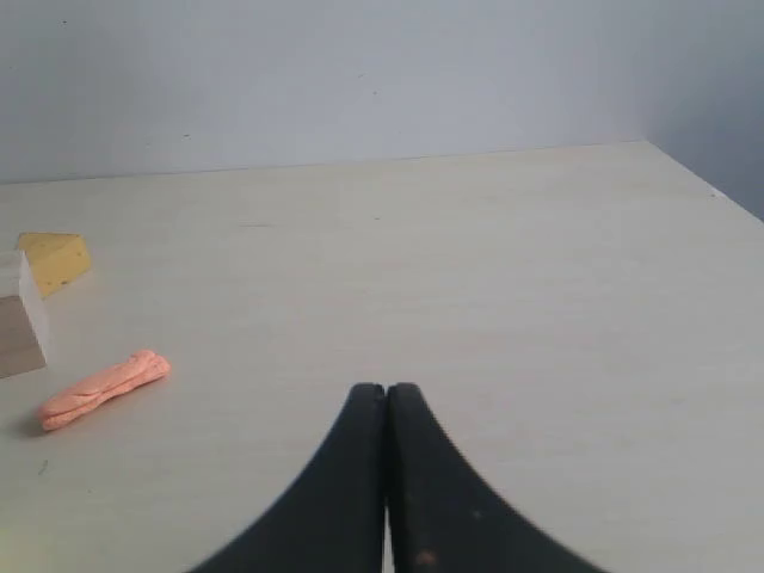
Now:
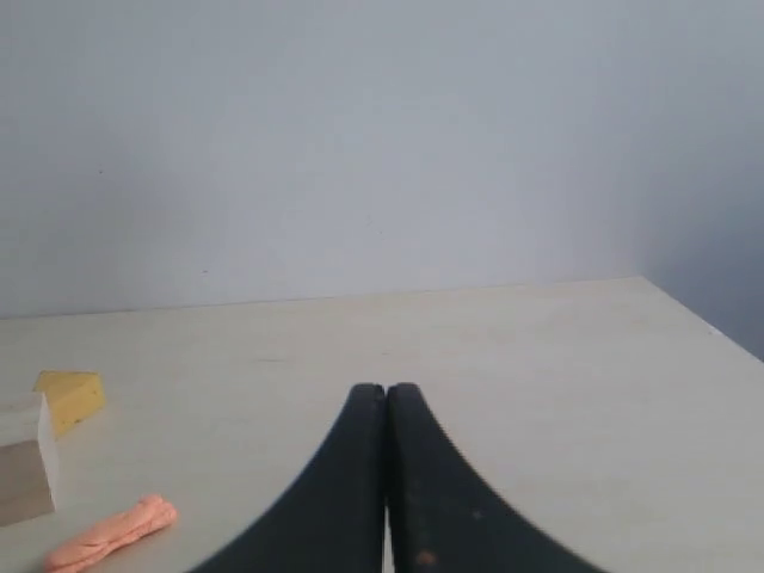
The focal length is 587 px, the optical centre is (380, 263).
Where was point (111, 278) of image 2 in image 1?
[87, 141]
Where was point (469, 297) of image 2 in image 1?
[465, 162]
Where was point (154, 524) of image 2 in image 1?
[147, 376]
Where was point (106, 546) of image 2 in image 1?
[100, 395]
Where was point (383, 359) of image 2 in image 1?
[376, 223]
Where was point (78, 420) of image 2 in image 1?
[64, 281]
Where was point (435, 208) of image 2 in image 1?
[431, 63]
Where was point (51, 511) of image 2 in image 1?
[43, 366]
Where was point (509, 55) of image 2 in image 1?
out of view
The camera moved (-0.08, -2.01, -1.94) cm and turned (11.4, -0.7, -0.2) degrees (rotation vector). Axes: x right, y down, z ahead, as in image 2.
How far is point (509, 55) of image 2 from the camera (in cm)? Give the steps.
In image 1: out of view, so can't triangulate
Depth by eye ≈ 62.4 cm
